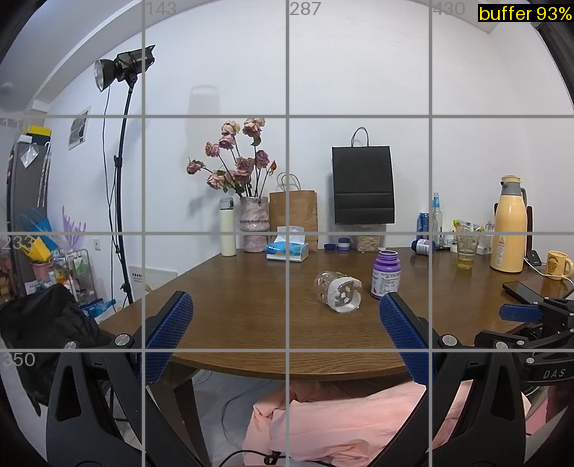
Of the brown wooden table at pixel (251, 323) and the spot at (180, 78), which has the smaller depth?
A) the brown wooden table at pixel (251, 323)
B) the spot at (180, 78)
A

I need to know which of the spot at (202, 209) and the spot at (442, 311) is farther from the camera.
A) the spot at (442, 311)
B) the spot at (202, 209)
B

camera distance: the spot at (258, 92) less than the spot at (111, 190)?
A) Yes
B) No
A

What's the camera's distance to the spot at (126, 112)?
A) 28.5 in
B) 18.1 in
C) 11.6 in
A

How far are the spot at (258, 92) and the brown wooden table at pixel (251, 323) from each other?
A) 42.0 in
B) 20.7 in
A

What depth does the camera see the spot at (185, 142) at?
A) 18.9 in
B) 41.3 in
B

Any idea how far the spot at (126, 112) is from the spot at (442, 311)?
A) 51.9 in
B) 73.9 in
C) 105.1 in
A

